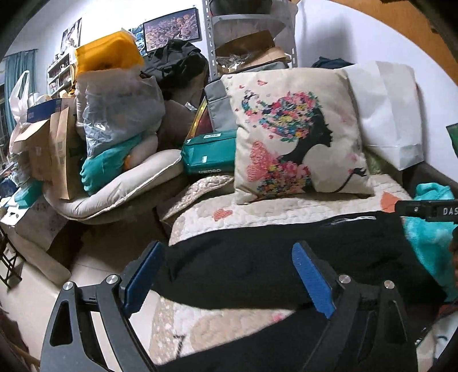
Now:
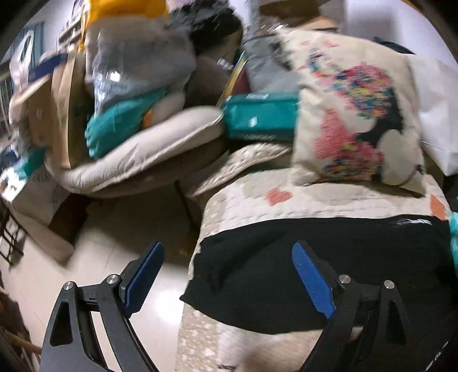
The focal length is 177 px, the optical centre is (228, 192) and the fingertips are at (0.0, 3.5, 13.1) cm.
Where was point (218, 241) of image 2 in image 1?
[177, 247]
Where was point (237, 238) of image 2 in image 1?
[189, 244]
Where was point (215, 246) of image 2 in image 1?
[174, 250]
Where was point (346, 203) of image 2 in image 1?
[279, 213]
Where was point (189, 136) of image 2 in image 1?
[158, 174]
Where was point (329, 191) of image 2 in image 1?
[264, 205]
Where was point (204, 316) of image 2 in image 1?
[166, 300]
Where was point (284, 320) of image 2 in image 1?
[220, 300]
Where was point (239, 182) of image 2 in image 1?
[195, 207]
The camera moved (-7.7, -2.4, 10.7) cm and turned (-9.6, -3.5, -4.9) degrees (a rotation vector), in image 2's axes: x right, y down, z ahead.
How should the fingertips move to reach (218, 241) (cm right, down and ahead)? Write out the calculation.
In image 1: (177, 247)
Lens distortion: too large to triangulate
Depth ≈ 24.6 cm
Right of the camera ≈ -1.4 cm
Down from the camera ≈ 7.0 cm
Offset = (right, down, depth) - fingertips = (-1.4, 7.0, 24.6) - (0.0, 3.5, 13.1) = (-1.4, 3.5, 11.5) cm
Between the fingers? no
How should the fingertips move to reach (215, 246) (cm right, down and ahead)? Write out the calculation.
In image 1: (174, 250)
Lens distortion: too large to triangulate
Depth ≈ 23.7 cm
Right of the camera ≈ -1.8 cm
Down from the camera ≈ 7.5 cm
Offset = (right, down, depth) - fingertips = (-1.8, 7.5, 23.7) - (0.0, 3.5, 13.1) = (-1.8, 4.0, 10.6) cm
Between the fingers? no
